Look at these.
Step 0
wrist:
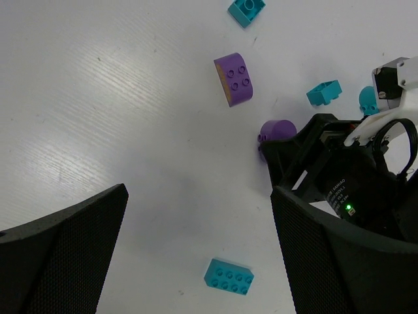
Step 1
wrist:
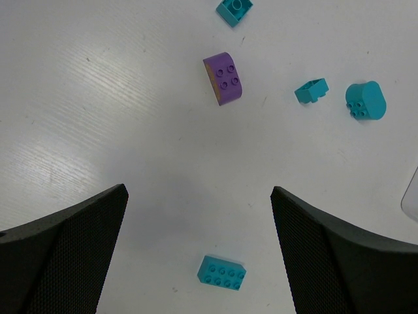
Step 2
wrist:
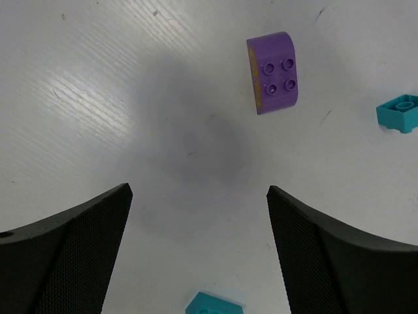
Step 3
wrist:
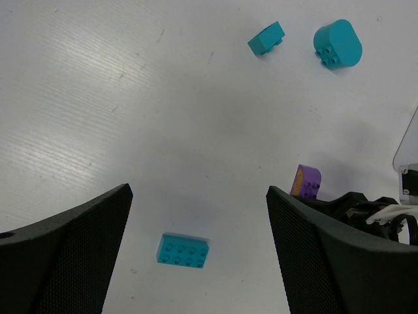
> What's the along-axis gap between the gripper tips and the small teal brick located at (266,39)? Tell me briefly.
Close to 21.6 cm.
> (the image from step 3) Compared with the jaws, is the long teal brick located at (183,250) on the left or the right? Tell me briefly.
It's left for the long teal brick located at (183,250).
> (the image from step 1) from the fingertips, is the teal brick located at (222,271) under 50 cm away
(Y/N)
Y
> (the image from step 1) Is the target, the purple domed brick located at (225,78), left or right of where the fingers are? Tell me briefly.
My answer: right.
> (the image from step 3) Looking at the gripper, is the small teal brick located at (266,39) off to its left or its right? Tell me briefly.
Right!
